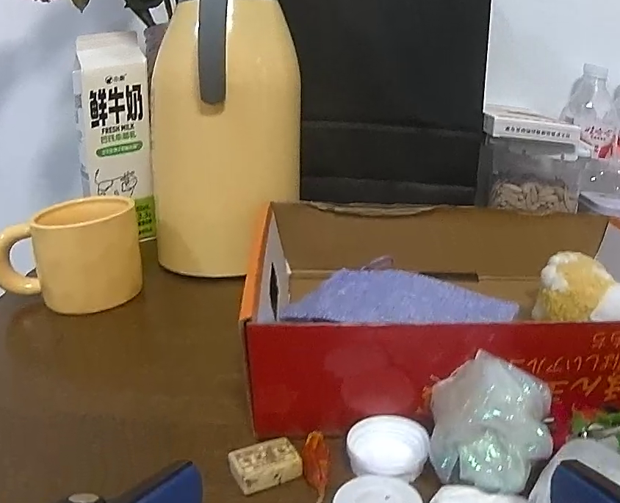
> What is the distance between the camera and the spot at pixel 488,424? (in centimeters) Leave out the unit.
20.7
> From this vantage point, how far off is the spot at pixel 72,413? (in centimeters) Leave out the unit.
30.1
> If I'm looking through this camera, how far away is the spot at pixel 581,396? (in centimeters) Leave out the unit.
27.3
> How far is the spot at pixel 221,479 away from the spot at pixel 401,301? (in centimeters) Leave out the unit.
16.9
